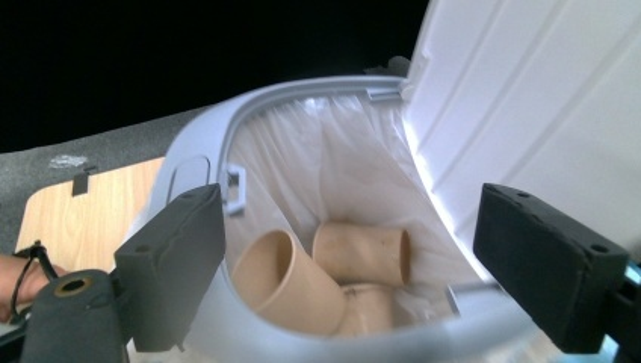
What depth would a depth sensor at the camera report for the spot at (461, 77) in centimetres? The depth is 18.3 cm.
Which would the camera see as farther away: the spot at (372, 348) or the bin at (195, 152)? The bin at (195, 152) lies farther out.
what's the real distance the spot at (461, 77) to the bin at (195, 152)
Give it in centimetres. Looks like 15.6 cm.
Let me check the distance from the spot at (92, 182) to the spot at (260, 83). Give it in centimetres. It comes to 118.9 cm.
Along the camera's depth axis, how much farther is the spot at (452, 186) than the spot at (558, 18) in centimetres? The spot at (452, 186) is farther by 6.0 cm.
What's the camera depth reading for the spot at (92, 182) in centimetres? Around 51.0 cm.
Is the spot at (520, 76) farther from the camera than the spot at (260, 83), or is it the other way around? It's the spot at (260, 83).
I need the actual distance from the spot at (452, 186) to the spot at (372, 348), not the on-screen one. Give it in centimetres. Close to 10.6 cm.
